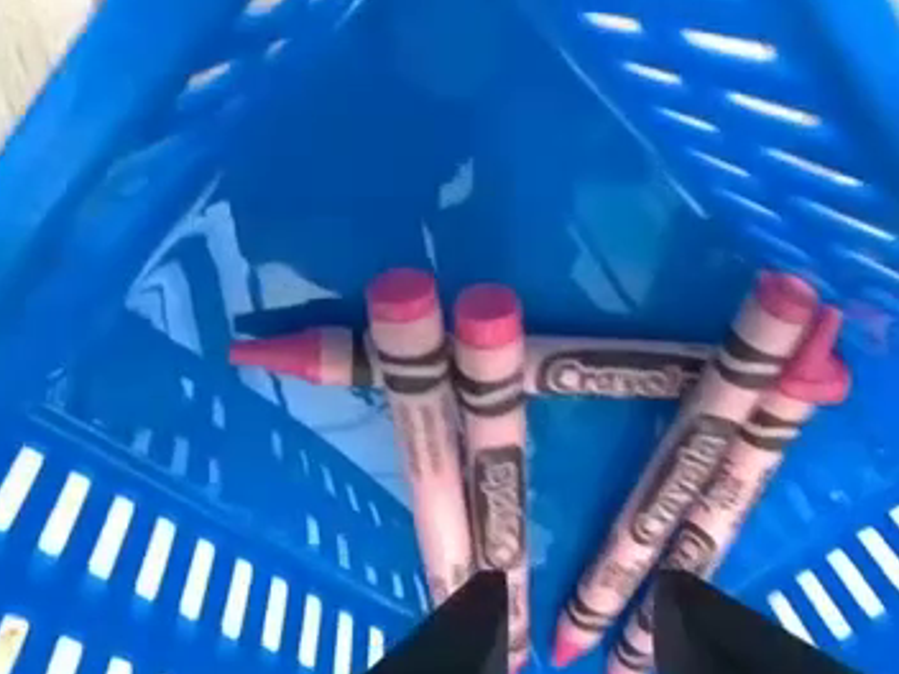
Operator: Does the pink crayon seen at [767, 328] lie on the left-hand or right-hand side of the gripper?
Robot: right
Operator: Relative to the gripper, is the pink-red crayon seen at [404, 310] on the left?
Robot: yes
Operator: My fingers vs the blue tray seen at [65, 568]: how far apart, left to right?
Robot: left: 2.7in
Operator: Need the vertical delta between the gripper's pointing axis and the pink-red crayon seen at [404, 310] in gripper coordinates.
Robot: up: 1.5in
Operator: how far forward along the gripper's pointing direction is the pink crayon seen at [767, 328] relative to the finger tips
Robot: around 0.5in
